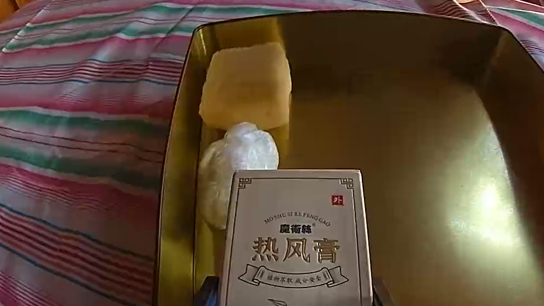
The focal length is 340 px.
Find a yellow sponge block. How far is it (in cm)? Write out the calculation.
Position in the image: (247, 86)
Opposite edges: (203, 86), (291, 86)
Span in the image = 291 − 203 = 88 px
Physical span ≈ 5.9 cm
Distance from the camera = focal length × physical span / span in the image = 340 × 5.9 / 88 = 22.8 cm
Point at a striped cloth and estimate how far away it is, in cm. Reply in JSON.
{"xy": [26, 175], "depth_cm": 21.9}
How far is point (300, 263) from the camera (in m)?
0.111
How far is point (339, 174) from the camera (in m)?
0.130
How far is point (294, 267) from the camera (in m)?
0.110
